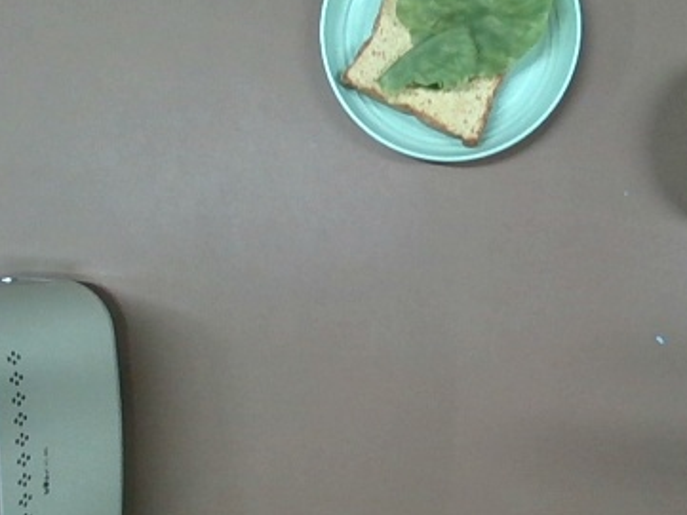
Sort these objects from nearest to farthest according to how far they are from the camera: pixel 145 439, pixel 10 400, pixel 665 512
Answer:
pixel 10 400
pixel 665 512
pixel 145 439

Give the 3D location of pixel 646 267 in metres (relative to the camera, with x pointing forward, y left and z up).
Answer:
(0.554, -0.237, -0.007)

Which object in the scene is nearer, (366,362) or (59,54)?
(366,362)

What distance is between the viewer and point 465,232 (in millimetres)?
582

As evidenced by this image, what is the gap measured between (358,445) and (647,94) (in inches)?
14.27

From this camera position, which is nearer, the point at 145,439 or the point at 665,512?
the point at 665,512

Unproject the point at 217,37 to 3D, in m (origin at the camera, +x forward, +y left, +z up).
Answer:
(0.619, 0.099, 0.176)

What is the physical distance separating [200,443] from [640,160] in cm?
42.4

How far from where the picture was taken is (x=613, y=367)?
55.9 centimetres

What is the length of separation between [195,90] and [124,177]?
9.2 cm

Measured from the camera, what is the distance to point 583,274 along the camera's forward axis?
56.3cm

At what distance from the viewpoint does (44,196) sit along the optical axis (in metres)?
0.649

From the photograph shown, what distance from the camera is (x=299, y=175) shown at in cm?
60.7

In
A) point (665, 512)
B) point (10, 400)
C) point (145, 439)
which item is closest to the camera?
point (10, 400)

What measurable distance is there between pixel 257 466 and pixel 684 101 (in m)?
0.450

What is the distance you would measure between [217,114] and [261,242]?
108 millimetres

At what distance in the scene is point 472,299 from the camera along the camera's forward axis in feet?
1.905

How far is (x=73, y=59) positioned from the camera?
64.3 cm

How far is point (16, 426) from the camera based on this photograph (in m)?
0.492

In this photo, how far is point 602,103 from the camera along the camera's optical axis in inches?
22.04

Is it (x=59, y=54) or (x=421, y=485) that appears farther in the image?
(x=59, y=54)

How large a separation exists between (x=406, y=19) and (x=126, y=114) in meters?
0.242

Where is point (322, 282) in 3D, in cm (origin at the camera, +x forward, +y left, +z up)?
(60.4, 1.6, -2.0)
